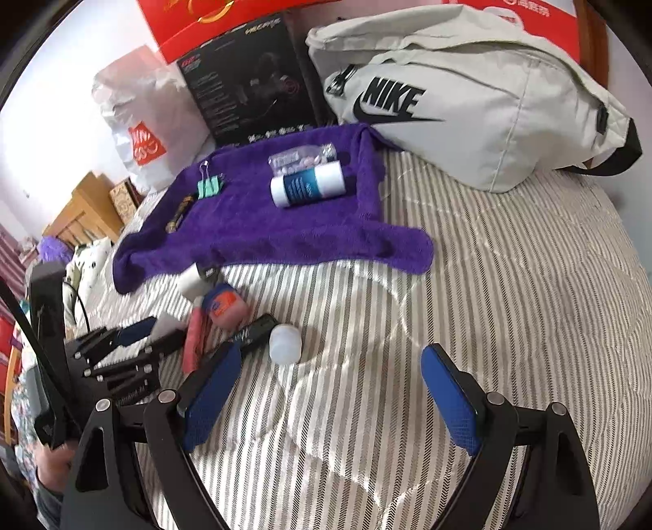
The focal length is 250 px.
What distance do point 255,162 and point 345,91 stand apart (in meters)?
0.172

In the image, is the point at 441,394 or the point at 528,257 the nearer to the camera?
the point at 441,394

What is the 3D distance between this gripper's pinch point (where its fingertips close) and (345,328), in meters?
0.053

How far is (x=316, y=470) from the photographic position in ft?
0.417

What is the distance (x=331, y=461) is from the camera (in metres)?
0.129

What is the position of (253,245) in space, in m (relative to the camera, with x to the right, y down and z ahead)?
(-0.066, -0.028, 0.206)

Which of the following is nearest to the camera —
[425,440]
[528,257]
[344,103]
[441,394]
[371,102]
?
[441,394]

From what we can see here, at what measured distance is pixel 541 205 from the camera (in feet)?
0.653

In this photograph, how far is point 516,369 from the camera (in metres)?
0.131

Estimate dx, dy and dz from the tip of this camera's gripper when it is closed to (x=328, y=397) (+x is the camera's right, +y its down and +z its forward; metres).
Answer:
(-0.003, 0.044, 0.026)

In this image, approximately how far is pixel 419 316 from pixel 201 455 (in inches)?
8.03

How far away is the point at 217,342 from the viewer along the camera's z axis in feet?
0.651

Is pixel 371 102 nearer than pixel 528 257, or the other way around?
pixel 528 257

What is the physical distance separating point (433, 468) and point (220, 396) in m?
0.131

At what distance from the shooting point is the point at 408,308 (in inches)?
7.01

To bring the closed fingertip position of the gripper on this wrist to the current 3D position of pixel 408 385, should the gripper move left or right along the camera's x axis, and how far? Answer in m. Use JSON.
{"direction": "right", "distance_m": 0.049}

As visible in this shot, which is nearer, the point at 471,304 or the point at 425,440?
the point at 425,440

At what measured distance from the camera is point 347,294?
0.196 meters

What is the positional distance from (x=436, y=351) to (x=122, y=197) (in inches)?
38.64

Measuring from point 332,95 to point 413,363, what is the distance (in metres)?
0.366

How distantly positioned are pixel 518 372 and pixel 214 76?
1.748 ft

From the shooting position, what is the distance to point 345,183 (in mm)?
267

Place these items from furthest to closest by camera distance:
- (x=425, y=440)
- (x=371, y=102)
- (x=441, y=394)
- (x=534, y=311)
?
(x=371, y=102)
(x=534, y=311)
(x=425, y=440)
(x=441, y=394)

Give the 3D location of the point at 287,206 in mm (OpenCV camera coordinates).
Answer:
(-48, -77, 262)

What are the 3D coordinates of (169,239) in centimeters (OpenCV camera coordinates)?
(-23.2, -5.5, 30.3)

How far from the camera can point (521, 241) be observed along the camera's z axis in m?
0.182

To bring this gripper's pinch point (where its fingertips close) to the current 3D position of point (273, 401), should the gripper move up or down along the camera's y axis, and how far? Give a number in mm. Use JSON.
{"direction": "down", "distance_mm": 52}
